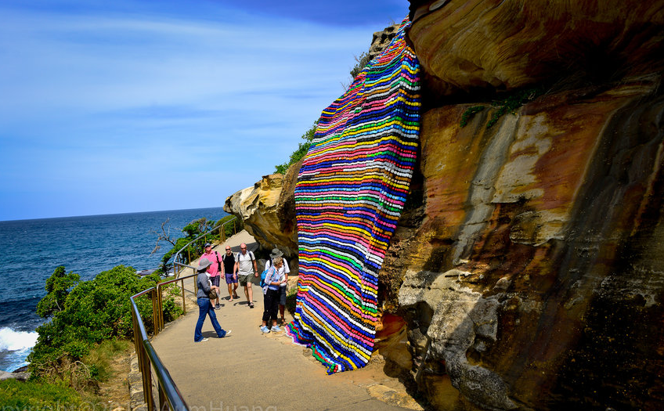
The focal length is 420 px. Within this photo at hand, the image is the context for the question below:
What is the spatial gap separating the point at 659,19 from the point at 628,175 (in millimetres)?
1453

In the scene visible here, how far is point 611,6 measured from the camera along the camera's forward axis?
3885 mm

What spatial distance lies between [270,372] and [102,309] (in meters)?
5.10

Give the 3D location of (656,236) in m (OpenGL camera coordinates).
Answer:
(2.35, -0.23, -3.10)

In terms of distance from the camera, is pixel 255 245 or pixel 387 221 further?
pixel 255 245

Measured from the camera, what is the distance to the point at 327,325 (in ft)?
21.1

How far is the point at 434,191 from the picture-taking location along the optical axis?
5.51m

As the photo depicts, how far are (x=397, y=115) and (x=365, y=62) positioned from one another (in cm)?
630

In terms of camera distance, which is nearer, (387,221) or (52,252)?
(387,221)

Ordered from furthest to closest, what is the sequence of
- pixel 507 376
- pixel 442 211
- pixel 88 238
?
pixel 88 238
pixel 442 211
pixel 507 376

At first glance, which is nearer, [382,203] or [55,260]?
[382,203]

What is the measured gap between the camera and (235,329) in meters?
8.18

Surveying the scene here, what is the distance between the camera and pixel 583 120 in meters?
3.93

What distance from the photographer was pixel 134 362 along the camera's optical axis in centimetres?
690

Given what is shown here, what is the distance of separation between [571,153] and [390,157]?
2739 millimetres

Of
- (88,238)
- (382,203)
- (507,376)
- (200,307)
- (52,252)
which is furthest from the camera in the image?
(88,238)

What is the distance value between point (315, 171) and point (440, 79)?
300 centimetres

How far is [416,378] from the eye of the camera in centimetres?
475

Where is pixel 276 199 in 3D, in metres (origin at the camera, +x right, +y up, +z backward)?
(-1.54, 0.17, -11.51)

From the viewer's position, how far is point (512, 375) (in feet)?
12.1

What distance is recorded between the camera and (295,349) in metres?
6.81

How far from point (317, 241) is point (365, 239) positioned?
1536 mm

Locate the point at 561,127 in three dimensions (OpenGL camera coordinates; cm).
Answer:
(221, 75, -411)
